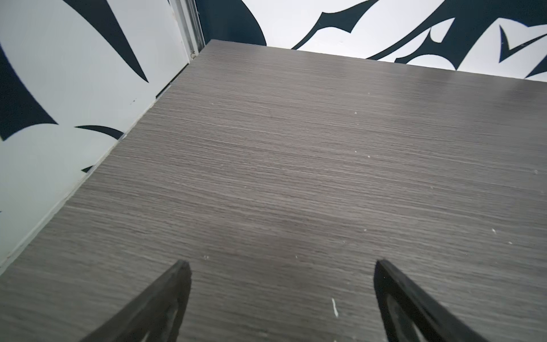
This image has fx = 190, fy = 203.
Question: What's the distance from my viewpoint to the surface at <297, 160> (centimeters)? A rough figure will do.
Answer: 22 cm

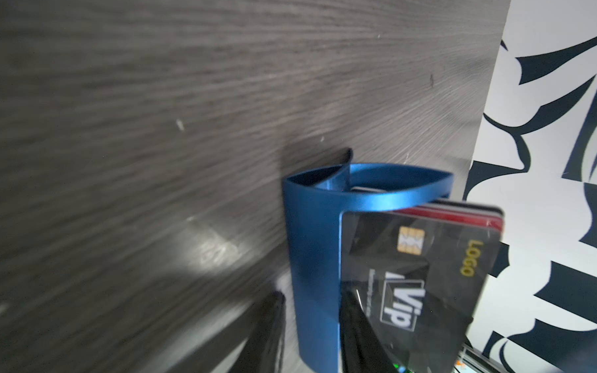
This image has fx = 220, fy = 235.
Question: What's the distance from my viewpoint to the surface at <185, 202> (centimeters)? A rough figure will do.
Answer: 6 cm

